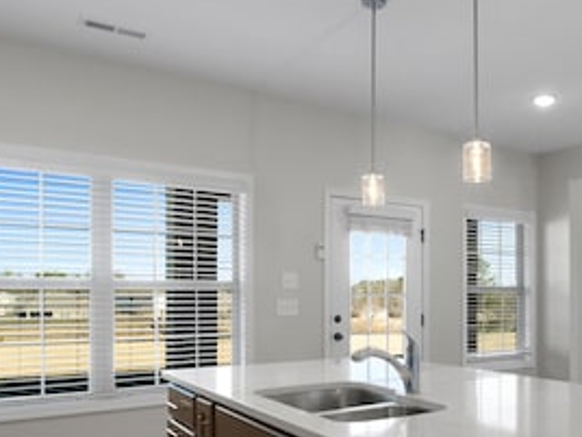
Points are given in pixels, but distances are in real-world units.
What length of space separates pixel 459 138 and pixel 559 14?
2.45 meters

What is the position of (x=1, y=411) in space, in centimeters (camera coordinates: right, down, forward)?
(-165, 117, 391)

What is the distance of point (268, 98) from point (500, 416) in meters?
3.61

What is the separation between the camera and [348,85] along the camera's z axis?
4.60 meters

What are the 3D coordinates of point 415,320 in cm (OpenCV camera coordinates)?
(110, 90, 521)

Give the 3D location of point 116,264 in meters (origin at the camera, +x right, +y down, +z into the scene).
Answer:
(-1.08, 0.33, 4.31)

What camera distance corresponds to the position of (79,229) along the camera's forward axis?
14.0 ft

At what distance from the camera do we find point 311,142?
16.5ft

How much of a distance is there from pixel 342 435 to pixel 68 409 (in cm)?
300

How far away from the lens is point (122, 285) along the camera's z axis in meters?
4.30

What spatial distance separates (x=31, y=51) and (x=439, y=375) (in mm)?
3172

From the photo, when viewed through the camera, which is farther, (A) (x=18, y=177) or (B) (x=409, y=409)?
(A) (x=18, y=177)

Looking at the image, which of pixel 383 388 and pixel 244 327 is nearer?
pixel 383 388

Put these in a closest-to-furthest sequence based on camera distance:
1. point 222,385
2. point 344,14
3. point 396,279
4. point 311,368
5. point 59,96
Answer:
point 222,385 < point 311,368 < point 344,14 < point 59,96 < point 396,279

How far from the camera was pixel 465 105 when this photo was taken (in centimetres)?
487

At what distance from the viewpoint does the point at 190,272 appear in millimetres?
4524

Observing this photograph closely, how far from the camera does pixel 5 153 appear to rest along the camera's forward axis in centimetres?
412

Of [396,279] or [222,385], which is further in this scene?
[396,279]

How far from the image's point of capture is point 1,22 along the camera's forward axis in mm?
4000

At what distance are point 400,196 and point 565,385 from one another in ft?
10.5

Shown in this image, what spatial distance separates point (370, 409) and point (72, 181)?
284 centimetres

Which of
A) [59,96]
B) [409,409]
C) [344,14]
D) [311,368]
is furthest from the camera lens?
[59,96]

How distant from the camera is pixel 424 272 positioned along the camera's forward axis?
17.5 feet
